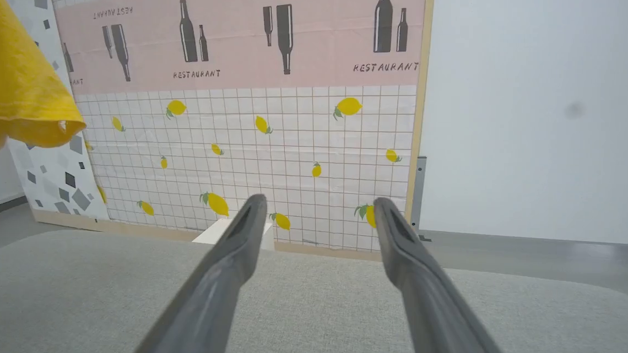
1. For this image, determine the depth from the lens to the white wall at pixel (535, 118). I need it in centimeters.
83.8
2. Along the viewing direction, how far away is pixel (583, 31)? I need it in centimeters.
74.4
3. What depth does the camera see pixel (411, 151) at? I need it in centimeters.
77.8
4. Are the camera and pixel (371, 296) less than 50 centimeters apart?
Yes.
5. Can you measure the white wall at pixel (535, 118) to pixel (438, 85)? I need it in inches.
12.4
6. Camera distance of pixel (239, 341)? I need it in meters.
0.268
